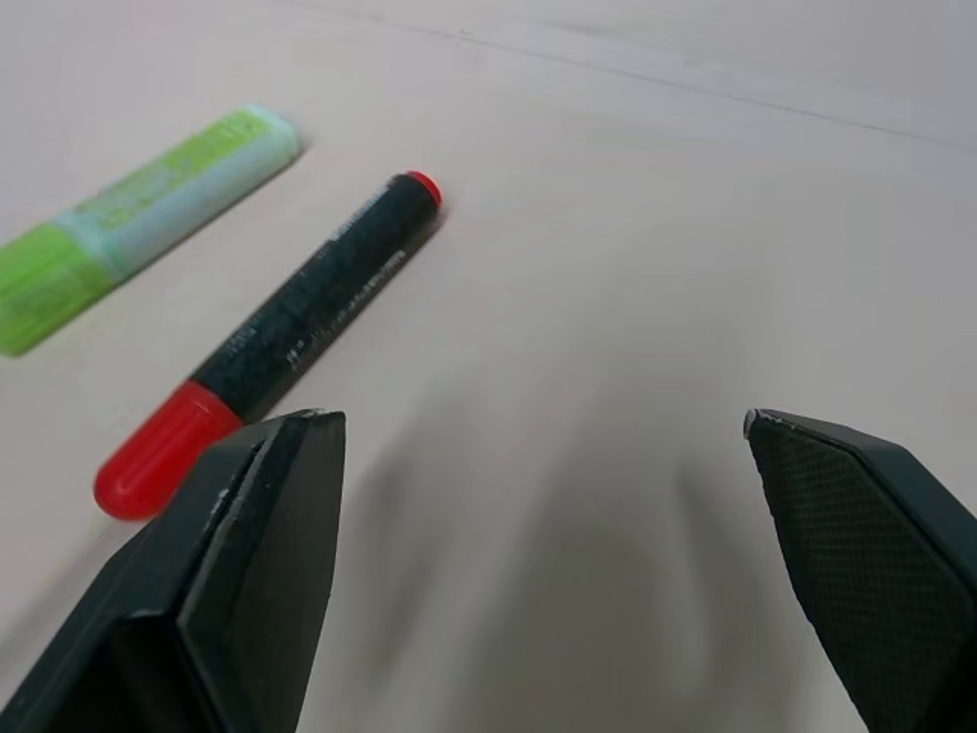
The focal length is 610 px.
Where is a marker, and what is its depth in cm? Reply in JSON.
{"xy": [277, 344], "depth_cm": 14.3}
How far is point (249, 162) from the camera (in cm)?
18.8
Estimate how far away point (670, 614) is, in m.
0.116
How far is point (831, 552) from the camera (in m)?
0.078
